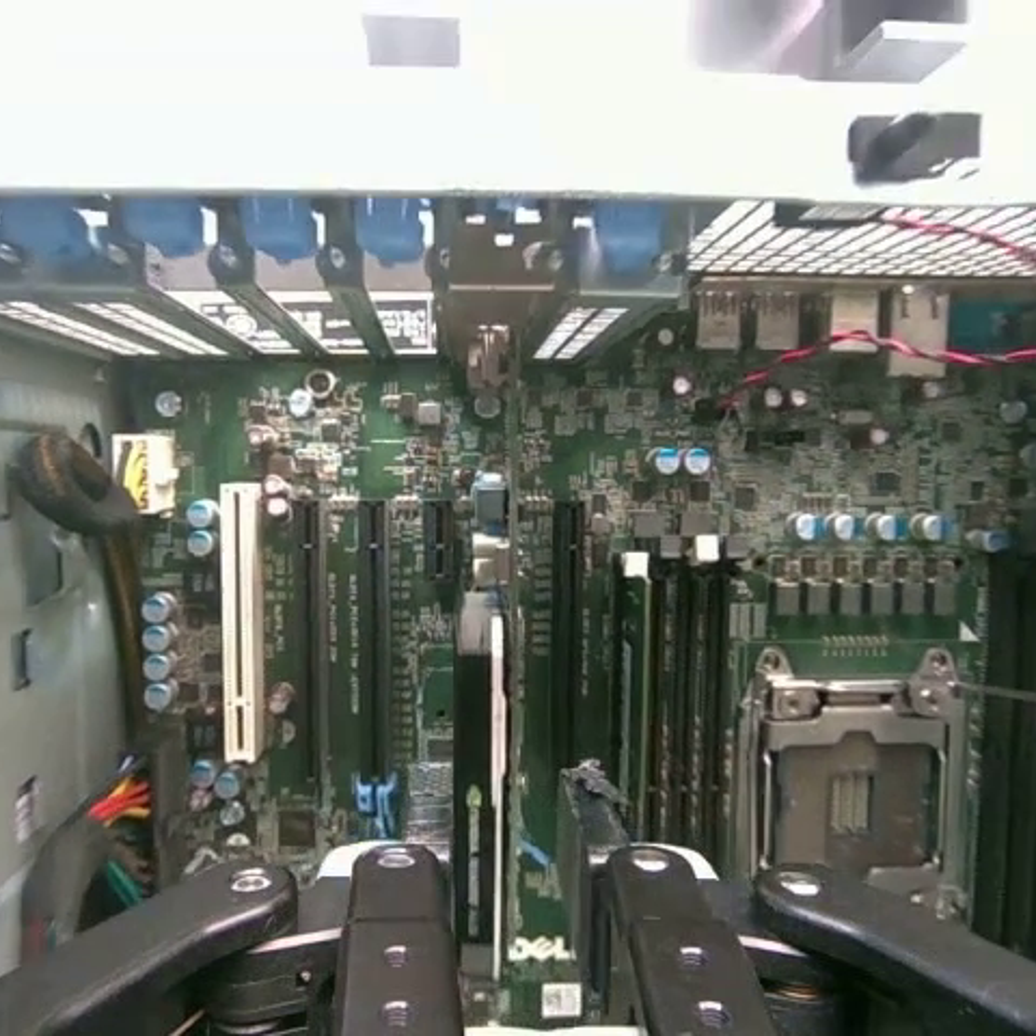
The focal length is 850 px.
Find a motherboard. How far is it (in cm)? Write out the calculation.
Location: (678, 560)
Edge pixels: (156, 721), (990, 603)
Size in pixels = √((990 - 156)² + (721 - 603)²) = 842 px
Real size ≈ 27.5 cm
Distance from the camera = focal length × real size / size in pixels = 850 × 27.5 / 842 = 27.8 cm
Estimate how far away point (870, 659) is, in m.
0.277
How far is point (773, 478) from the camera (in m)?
0.273
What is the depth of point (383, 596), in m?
0.272
